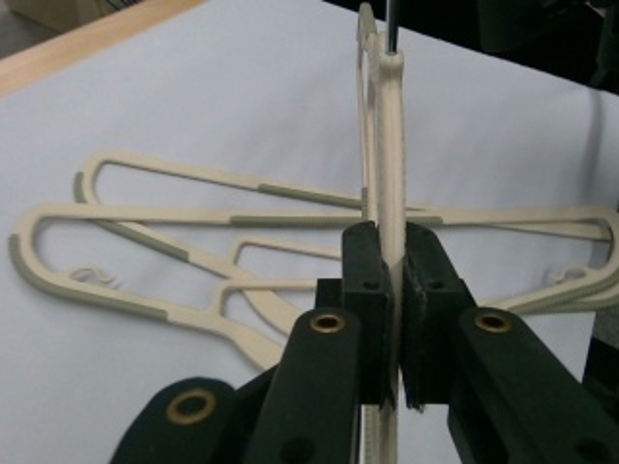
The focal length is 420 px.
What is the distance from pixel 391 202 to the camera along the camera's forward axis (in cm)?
8.8

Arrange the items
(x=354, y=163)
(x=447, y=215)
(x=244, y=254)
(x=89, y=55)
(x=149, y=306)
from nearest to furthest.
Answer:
(x=149, y=306) → (x=244, y=254) → (x=447, y=215) → (x=354, y=163) → (x=89, y=55)

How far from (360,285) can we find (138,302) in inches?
8.28

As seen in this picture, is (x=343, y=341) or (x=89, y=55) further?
(x=89, y=55)

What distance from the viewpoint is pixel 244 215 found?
0.303 m

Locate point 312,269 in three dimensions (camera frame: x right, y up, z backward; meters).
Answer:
(0.002, -0.025, -0.276)

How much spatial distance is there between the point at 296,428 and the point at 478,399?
34 millimetres

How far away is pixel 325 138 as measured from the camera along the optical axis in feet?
1.187

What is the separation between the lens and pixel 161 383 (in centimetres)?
22.8

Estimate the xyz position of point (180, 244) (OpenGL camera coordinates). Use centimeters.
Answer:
(-8.4, -0.8, -28.4)

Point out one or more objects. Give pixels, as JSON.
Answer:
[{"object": "raised hanger", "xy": [393, 145]}]

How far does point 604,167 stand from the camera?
13.58 inches

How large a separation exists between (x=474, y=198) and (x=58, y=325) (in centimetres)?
29.2

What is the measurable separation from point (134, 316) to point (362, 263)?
8.03 inches

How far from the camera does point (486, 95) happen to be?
41.2cm

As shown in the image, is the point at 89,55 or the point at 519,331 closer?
the point at 519,331

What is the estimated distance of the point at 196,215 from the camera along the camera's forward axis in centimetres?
30.1

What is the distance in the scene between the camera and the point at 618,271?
266mm
